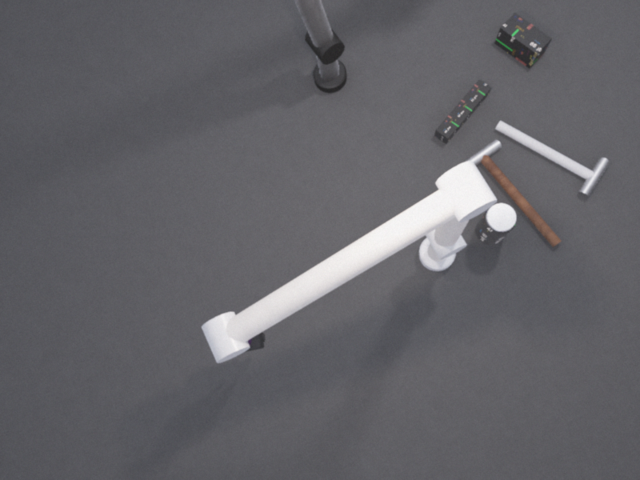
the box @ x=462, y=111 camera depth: 1.39 m.
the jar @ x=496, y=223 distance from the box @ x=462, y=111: 0.35 m.
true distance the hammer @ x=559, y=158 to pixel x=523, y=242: 0.24 m.
